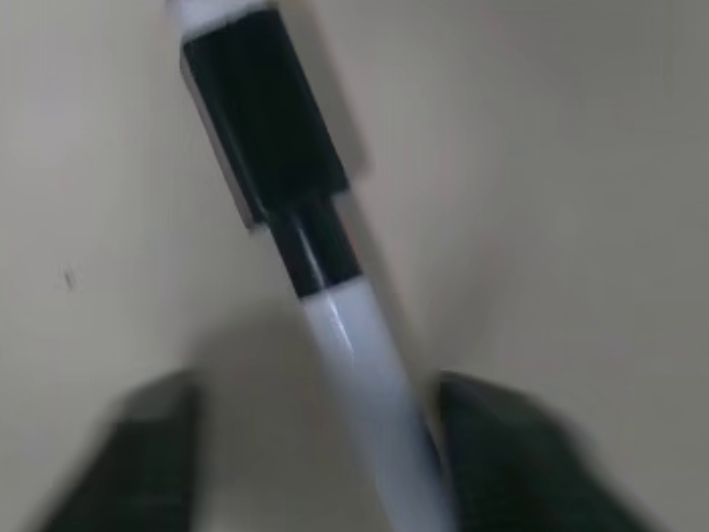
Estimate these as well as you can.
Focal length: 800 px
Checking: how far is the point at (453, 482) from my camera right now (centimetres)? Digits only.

9.8

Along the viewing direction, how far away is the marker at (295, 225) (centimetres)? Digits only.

9.9

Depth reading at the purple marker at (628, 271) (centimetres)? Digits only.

No purple marker in view

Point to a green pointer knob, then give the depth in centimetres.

No green pointer knob in view

